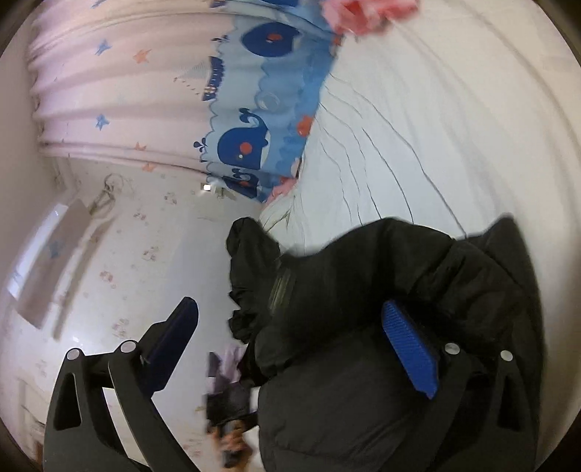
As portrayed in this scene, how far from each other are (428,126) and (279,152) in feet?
2.68

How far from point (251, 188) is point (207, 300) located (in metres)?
0.69

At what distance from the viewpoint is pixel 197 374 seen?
0.93 metres

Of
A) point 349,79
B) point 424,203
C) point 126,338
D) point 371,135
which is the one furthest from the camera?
point 126,338

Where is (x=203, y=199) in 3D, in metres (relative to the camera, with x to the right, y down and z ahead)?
(-0.589, -0.245, 1.441)

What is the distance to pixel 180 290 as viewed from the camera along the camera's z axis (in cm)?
120.1

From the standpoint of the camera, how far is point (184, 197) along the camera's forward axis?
4.703 ft

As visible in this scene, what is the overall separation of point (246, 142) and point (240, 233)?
0.43 meters

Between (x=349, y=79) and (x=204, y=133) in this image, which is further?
(x=204, y=133)

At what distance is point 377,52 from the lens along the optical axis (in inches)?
13.68

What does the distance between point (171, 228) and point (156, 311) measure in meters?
0.61

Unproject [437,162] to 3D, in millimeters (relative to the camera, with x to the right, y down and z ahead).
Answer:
(172, -85, 214)

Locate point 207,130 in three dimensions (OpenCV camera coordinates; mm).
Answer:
(-386, -492, 924)

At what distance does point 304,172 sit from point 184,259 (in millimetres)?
945

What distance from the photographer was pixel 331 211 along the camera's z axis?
579mm

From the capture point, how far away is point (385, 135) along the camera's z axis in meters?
0.34

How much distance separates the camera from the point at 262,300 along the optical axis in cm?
88.6

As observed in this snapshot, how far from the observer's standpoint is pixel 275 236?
104.0 centimetres

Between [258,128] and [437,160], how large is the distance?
84.7 centimetres

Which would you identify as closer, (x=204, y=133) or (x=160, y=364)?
(x=160, y=364)

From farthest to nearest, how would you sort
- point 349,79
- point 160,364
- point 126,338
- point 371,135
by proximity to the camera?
point 126,338
point 349,79
point 371,135
point 160,364

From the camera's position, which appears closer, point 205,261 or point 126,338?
point 126,338

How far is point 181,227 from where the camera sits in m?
1.47
